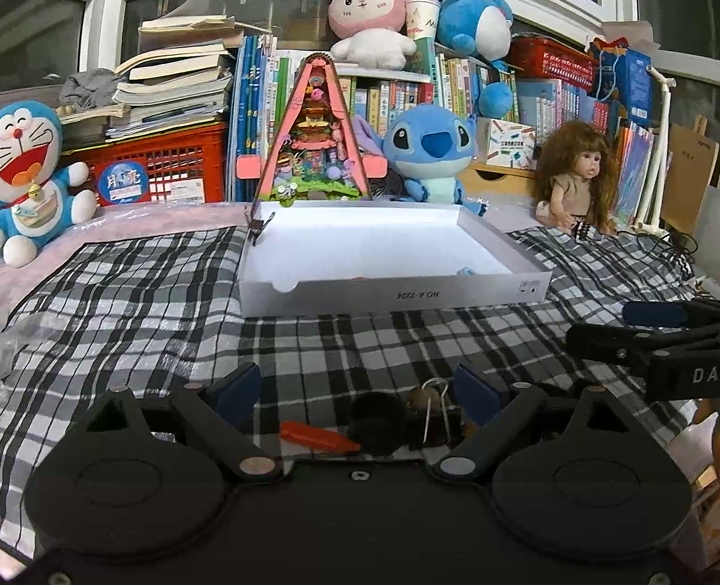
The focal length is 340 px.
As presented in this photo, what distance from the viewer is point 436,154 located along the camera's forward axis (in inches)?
18.30

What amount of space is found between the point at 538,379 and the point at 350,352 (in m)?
0.144

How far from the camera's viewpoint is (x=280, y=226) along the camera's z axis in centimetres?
43.3

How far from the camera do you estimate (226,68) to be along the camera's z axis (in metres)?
0.439

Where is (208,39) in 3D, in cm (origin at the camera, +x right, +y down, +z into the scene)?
(-25.7, -42.5, 41.8)

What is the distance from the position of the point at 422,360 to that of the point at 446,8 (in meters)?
0.686

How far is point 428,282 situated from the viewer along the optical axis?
0.281 metres

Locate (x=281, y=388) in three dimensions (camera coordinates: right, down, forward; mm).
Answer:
(-50, 61, 210)

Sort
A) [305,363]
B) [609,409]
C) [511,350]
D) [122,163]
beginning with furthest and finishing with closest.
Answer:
1. [122,163]
2. [511,350]
3. [305,363]
4. [609,409]

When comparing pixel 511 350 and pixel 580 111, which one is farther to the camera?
pixel 580 111

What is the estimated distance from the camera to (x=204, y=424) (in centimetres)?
7.2

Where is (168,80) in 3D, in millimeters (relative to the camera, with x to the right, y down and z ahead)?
(-299, -327, 395)

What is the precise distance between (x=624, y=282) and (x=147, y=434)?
0.532m

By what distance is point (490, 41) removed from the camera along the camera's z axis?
0.522 m

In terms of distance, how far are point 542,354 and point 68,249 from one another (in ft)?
1.904

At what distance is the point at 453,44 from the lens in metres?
0.517

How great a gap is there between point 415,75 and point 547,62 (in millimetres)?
337

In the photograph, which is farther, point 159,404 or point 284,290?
point 284,290

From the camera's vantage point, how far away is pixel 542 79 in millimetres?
572

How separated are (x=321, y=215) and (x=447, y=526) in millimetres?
440

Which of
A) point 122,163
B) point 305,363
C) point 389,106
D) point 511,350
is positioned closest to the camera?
point 305,363

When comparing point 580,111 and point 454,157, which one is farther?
point 580,111

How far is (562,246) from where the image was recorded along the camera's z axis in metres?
0.470
